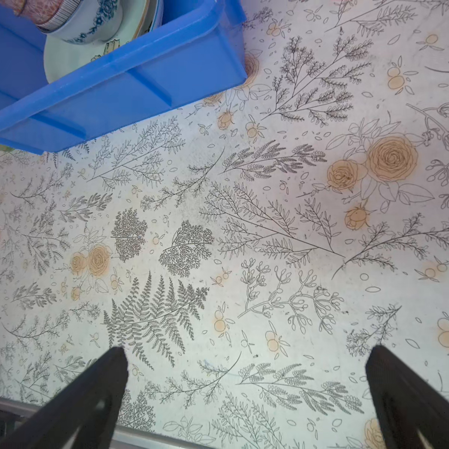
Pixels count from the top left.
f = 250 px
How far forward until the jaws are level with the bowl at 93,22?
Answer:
27.8 centimetres
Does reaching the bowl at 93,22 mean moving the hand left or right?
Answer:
left
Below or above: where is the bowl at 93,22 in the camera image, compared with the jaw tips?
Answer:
above
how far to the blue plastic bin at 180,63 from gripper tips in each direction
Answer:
left 6.0 centimetres, up 10.4 centimetres and forward 21.7 centimetres
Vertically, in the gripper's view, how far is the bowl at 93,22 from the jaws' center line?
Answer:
up 14.3 centimetres
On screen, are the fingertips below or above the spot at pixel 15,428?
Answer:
above
